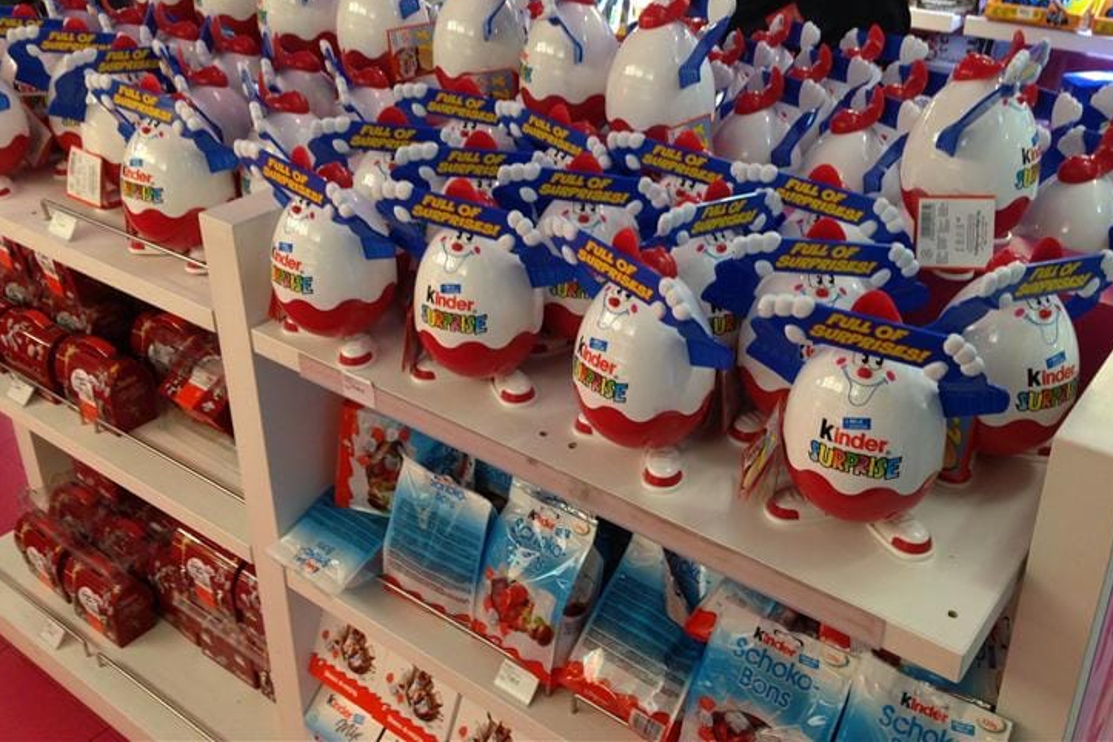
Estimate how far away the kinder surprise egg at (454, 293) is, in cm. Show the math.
Opposite edges: (499, 209), (500, 403)
Real span ≈ 18.4 cm
Span in pixels = sqrt((500 - 499)^2 + (403 - 209)^2) = 194 px
Focal length ≈ 1170 px
Depth = focal length * real span / span in pixels = 1170 * 18.4 / 194 = 111.0 cm
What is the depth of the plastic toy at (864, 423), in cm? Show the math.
Opposite edges: (767, 295), (993, 415)
Real span ≈ 20.0 cm
Span in pixels = sqrt((993 - 767)^2 + (415 - 295)^2) = 256 px
Depth = focal length * real span / span in pixels = 1170 * 20.0 / 256 = 91.4 cm
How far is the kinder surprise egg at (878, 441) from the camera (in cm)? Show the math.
Opposite edges: (765, 296), (992, 415)
Real span ≈ 20.0 cm
Span in pixels = sqrt((992 - 765)^2 + (415 - 296)^2) = 256 px
Depth = focal length * real span / span in pixels = 1170 * 20.0 / 256 = 91.4 cm
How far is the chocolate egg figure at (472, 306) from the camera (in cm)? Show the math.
Opposite edges: (464, 181), (464, 377)
Real span ≈ 18.7 cm
Span in pixels = 377 - 181 = 196 px
Depth = focal length * real span / span in pixels = 1170 * 18.7 / 196 = 111.6 cm
